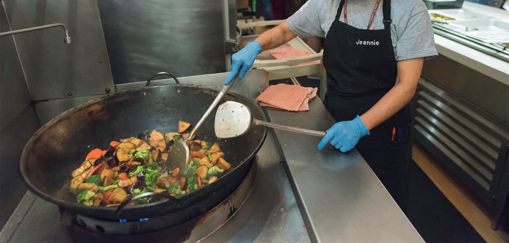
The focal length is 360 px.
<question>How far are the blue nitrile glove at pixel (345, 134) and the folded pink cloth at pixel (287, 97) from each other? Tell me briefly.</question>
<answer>About 0.328 m.</answer>
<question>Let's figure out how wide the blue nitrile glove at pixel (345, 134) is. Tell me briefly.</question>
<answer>Something like 0.080 m.</answer>
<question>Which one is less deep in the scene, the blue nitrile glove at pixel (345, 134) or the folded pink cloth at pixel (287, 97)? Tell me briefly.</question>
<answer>The blue nitrile glove.</answer>
